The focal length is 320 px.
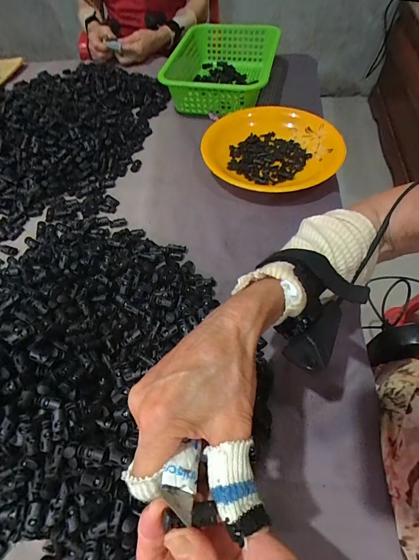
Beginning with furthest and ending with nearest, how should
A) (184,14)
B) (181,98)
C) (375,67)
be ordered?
(375,67), (184,14), (181,98)

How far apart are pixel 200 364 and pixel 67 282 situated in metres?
0.300

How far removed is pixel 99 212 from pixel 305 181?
34.2 cm

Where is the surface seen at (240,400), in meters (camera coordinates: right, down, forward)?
(0.018, 0.068, 0.180)

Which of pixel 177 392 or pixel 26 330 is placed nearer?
pixel 177 392

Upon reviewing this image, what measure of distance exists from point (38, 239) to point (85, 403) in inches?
11.84

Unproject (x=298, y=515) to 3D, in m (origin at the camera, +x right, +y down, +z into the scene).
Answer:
(0.083, 0.219, 0.297)

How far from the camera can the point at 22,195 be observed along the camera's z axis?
55.1 cm

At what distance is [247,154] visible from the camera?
23.54 inches

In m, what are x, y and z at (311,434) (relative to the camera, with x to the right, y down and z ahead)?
(0.109, 0.164, 0.338)

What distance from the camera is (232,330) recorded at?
202 mm

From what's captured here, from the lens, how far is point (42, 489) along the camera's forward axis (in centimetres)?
28.9

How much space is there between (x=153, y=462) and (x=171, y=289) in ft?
0.852

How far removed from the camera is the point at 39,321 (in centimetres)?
37.4

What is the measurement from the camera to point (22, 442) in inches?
11.81

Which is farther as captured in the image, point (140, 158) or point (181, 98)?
point (181, 98)

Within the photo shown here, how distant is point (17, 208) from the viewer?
0.543 meters

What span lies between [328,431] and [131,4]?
3.625 ft

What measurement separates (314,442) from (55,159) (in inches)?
23.55

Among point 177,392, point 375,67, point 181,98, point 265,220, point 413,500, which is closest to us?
point 177,392

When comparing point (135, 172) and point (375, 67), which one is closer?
point (135, 172)

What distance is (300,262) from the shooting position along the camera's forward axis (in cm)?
24.7

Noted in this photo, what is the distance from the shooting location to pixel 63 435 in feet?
0.975
